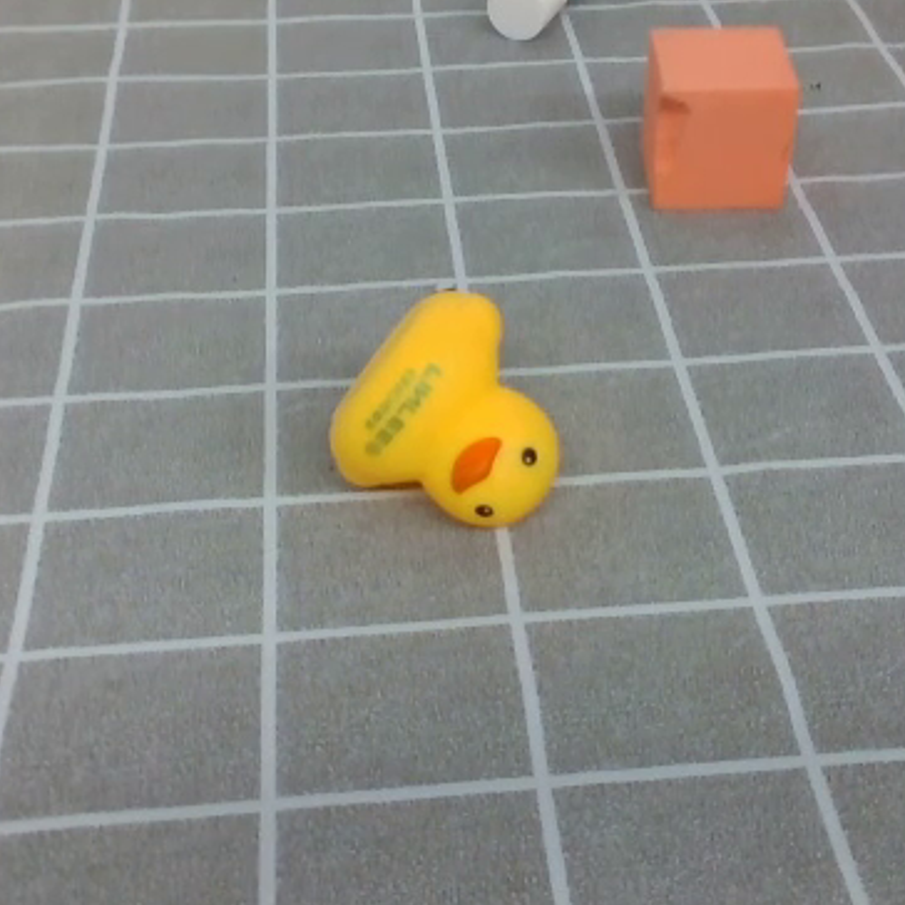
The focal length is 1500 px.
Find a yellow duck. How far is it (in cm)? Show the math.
Location: (426, 416)
Endpoints: (363, 371), (555, 438)
Size in pixels = sqrt((555 - 363)**2 + (438 - 371)**2) = 203 px
Physical size ~ 4.3 cm
Depth = focal length * physical size / size in pixels = 1500 * 4.3 / 203 = 31.8 cm
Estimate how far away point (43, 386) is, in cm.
35.9
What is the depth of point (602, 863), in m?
0.259
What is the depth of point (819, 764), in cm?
27.4
